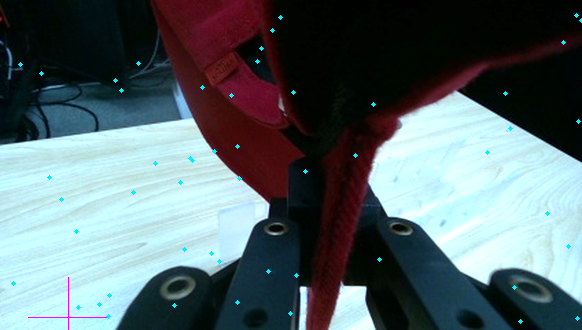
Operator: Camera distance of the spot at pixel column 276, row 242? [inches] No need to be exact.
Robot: ~3 inches
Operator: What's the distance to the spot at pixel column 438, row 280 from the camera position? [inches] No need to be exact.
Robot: ~2 inches
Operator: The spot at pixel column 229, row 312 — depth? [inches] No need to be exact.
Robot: ~2 inches
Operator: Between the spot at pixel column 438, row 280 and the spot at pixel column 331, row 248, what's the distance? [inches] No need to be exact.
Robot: ~1 inch
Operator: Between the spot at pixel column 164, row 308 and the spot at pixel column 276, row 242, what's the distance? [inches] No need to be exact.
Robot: ~1 inch
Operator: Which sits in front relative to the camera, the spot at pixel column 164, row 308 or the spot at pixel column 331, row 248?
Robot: The spot at pixel column 164, row 308
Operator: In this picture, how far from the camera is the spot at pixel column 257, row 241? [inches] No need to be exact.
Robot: ~3 inches
